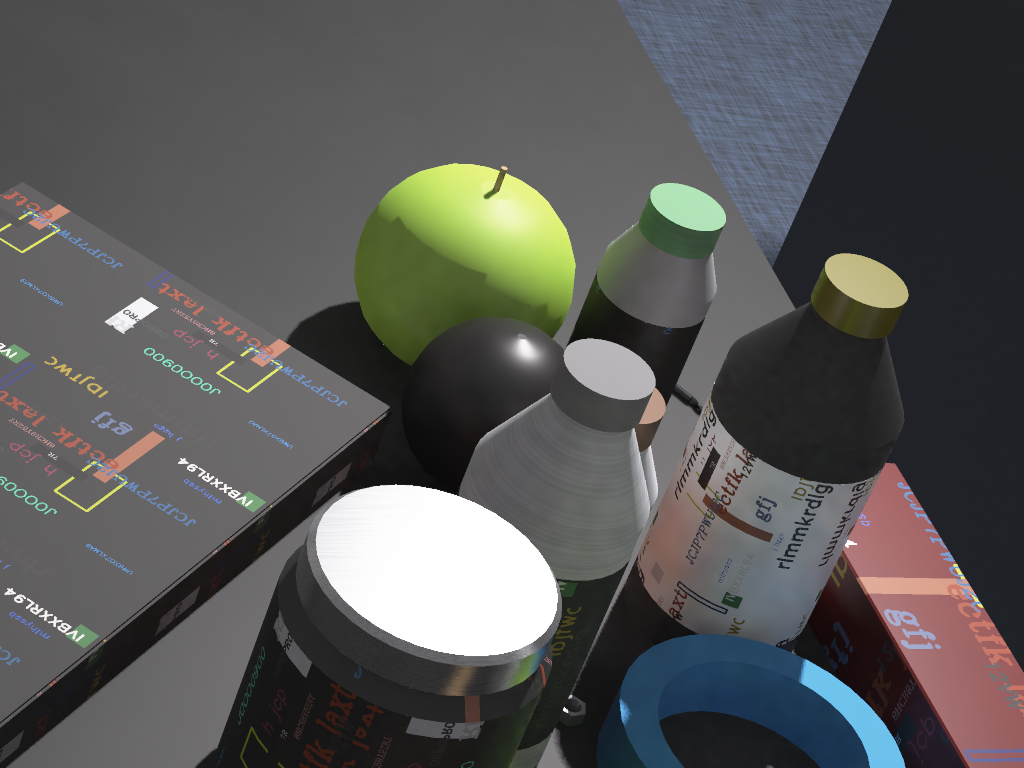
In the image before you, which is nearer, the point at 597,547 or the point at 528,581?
the point at 528,581

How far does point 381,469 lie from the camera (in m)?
1.15

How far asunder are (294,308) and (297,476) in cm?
14.1

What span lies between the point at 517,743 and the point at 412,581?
0.06 metres

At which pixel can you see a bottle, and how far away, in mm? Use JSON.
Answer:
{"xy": [776, 467], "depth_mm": 1063}

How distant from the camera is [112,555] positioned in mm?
1021

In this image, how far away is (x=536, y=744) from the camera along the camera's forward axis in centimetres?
103.2

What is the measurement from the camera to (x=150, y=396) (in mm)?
1095

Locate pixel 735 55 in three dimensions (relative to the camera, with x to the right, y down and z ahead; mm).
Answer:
(225, -330, 3164)

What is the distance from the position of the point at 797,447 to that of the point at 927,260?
2.708 ft

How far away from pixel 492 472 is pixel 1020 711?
233mm

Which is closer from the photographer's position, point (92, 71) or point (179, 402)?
point (179, 402)

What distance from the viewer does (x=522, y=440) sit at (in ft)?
3.20

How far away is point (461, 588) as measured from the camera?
859 millimetres

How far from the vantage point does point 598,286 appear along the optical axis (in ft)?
3.88

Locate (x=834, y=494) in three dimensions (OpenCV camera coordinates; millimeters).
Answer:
(110, 38, 1070)

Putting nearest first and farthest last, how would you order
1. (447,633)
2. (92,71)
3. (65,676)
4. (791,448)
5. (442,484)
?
(447,633) < (65,676) < (791,448) < (442,484) < (92,71)

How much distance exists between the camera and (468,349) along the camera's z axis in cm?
111.8
